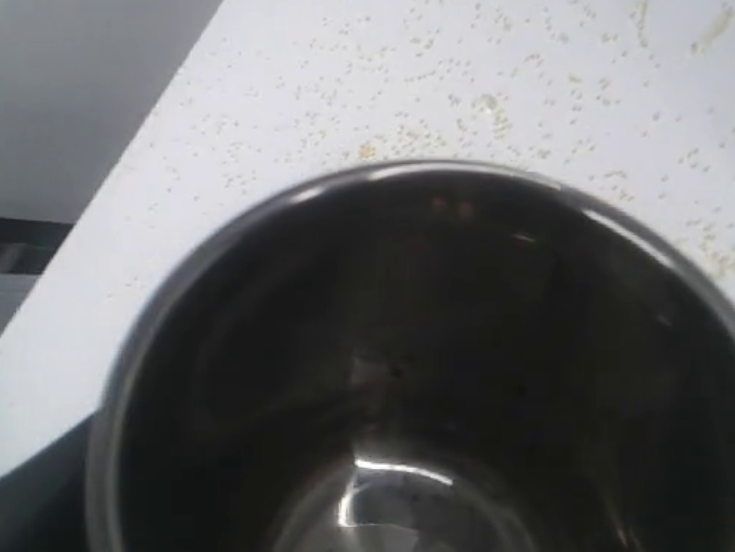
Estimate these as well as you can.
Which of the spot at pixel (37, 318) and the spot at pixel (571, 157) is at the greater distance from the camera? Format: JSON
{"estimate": "spot at pixel (37, 318)"}
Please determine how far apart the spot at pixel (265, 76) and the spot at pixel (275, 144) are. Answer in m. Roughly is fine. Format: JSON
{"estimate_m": 0.04}
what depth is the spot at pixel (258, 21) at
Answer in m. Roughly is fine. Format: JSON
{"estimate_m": 0.44}
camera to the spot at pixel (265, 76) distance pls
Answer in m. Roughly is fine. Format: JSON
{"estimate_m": 0.43}
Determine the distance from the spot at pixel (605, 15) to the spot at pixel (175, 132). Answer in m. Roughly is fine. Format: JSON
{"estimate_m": 0.29}
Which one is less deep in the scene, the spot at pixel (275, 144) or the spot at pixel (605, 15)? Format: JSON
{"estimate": "spot at pixel (605, 15)"}
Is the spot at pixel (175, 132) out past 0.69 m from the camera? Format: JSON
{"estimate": false}
